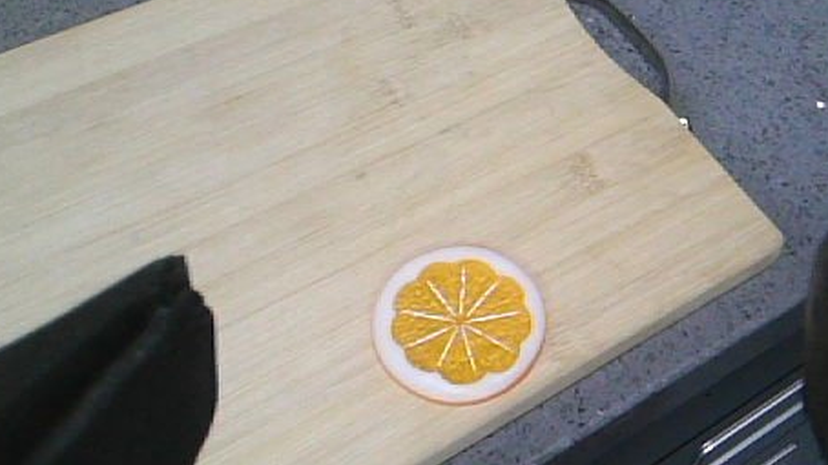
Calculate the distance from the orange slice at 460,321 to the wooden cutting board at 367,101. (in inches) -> Approximately 4.3in.
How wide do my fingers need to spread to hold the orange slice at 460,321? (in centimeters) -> Approximately 5.8cm.
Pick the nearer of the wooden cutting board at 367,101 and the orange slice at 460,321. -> The orange slice.
